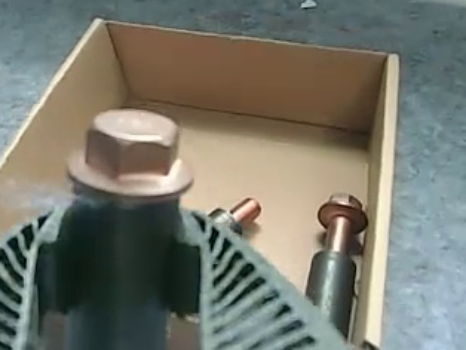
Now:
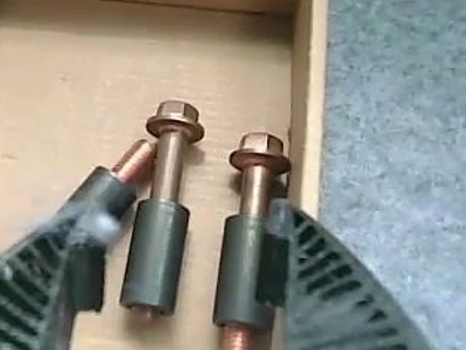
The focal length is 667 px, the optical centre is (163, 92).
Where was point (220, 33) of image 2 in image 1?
[311, 139]
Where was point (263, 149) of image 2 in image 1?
[346, 203]
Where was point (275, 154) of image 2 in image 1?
[355, 208]
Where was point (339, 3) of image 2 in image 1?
[407, 128]
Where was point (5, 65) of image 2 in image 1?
hidden
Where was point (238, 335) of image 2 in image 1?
hidden
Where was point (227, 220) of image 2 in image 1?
[314, 257]
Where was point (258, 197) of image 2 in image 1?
[341, 239]
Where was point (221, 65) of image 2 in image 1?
[312, 161]
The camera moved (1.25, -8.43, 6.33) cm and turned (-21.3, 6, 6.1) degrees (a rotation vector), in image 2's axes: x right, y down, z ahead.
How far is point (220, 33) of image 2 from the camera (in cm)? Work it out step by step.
Same point in image 1: (311, 139)
Lens distortion: small
Without the rotation = (311, 139) rotated by (21.3, -6, -6.1) degrees = (234, -127)
Disparity in y = -127 − 33 = -160 px
Pixels from centre = -127 − 92 = -219 px
Depth = (focal length × move down − pixels from centre × move ahead) ÷ disparity = (667 × (-8.43) − (-219) × 6.33) ÷ (-160) = (-5622.81 − (-1386.27)) ÷ (-160) = -4236.54 ÷ (-160) = 26.5 cm
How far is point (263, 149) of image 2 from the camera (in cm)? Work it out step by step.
Same point in image 1: (346, 203)
Lens distortion: small
Without the rotation = (346, 203) rotated by (21.3, -6, -6.1) degrees = (271, -64)
Disparity in y = -64 − 149 = -213 px
Pixels from centre = -64 − 92 = -156 px
Depth = (focal length × move down − pixels from centre × move ahead) ÷ disparity = (667 × (-8.43) − (-156) × 6.33) ÷ (-213) = (-5622.81 − (-987.48)) ÷ (-213) = -4635.33 ÷ (-213) = 21.8 cm
